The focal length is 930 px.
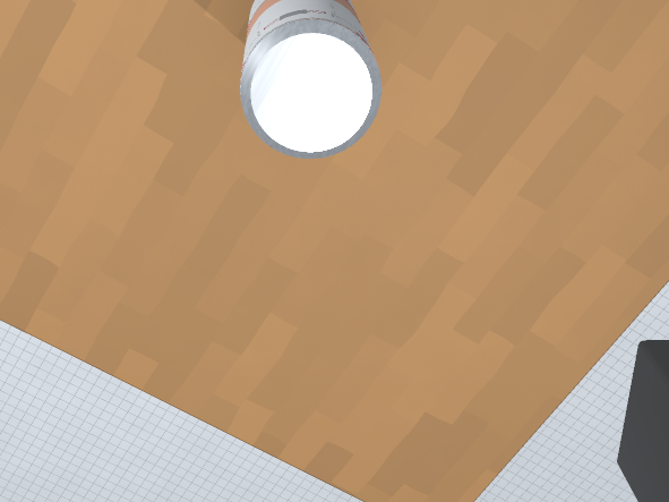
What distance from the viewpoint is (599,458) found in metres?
1.373

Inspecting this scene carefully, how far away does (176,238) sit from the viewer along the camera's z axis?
508mm

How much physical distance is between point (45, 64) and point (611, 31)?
0.941 feet

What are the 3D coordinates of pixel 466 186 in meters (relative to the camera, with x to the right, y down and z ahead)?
(0.071, -0.035, 0.506)

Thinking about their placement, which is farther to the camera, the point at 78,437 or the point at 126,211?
the point at 78,437

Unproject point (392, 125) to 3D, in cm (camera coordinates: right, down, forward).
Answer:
(3.0, -6.6, 48.9)

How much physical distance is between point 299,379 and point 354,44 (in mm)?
263

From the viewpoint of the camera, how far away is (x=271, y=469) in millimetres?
1351

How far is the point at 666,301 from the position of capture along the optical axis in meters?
1.269

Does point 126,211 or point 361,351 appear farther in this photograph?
point 361,351

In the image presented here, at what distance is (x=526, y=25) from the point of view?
18.55 inches

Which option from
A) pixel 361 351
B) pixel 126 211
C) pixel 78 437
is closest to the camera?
pixel 126 211

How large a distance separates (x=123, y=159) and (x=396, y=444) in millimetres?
242

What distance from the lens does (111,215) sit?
50.1 cm

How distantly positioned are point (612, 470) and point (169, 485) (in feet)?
2.141

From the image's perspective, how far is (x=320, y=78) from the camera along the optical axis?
1.116 ft

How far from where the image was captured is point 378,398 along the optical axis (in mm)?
560

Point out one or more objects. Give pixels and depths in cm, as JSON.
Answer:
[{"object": "can", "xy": [308, 70], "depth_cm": 33.9}]
